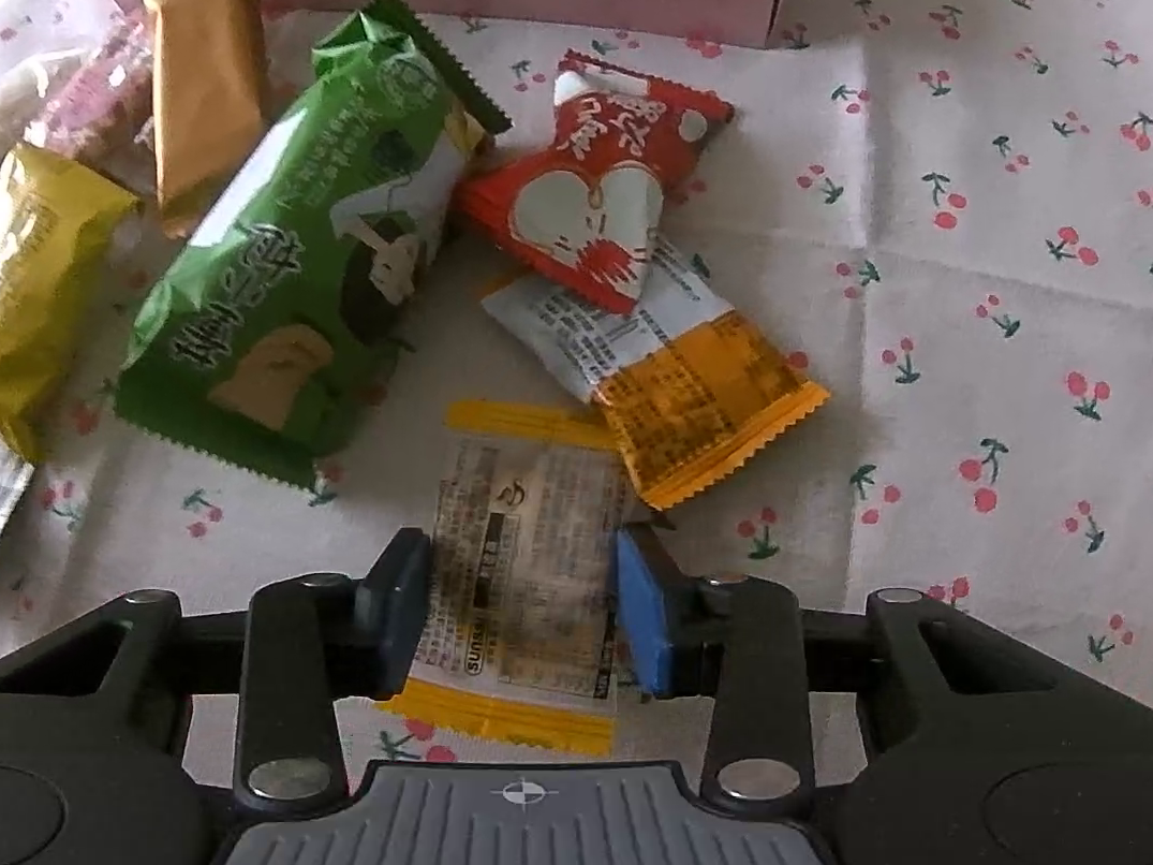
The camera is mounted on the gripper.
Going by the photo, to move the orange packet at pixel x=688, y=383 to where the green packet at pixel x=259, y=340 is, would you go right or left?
Left

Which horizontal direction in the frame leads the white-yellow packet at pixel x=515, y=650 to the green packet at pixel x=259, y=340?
Left

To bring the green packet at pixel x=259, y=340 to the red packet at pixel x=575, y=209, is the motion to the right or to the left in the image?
Right

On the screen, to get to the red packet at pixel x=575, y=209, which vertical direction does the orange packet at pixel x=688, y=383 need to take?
Up

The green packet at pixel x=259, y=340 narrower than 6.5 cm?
Yep

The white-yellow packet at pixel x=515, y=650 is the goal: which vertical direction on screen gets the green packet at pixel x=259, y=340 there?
Down

